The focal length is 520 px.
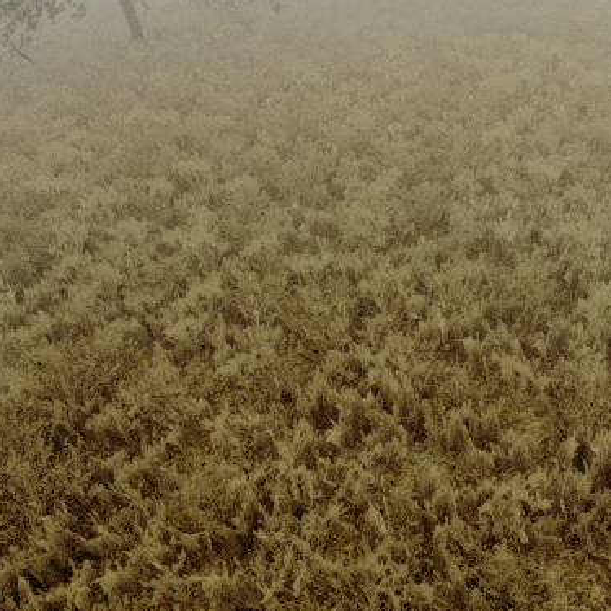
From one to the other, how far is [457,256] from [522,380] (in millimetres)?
1799

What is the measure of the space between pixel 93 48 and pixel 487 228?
18.2m

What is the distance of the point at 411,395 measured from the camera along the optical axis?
398 centimetres

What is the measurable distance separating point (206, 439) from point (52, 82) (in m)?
13.9

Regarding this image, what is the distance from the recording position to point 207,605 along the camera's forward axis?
11.3 ft

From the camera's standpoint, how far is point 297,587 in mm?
2832

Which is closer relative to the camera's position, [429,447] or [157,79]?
[429,447]

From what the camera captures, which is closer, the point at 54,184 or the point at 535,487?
the point at 535,487

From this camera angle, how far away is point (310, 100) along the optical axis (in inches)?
411

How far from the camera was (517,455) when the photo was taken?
12.3 feet

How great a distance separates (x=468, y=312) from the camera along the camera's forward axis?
4628 millimetres

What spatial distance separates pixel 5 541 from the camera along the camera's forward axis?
12.6 feet

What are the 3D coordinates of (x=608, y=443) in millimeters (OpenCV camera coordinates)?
(1953, 871, 3374)

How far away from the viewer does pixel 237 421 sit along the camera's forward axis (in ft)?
13.2

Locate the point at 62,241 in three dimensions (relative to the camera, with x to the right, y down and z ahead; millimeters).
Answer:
(-2972, -822, 6545)

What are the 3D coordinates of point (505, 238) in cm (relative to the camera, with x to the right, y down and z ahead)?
(216, -74, 545)

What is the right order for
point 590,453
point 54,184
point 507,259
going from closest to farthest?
point 590,453, point 507,259, point 54,184

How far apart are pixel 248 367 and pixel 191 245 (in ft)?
6.52

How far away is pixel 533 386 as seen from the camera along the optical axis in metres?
3.91

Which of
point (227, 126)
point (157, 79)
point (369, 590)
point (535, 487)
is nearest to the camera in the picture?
point (369, 590)

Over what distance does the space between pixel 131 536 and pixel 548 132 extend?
22.3 ft

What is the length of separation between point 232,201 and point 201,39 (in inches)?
470

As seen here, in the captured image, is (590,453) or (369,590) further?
(590,453)
